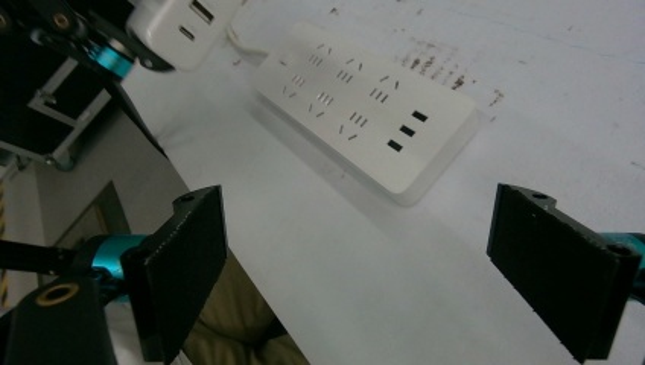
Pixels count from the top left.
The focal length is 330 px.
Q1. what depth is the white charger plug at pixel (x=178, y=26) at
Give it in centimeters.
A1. 15.1cm

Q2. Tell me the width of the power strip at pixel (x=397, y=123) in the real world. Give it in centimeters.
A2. 8.5cm

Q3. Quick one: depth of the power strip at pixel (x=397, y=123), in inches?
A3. 9.7in

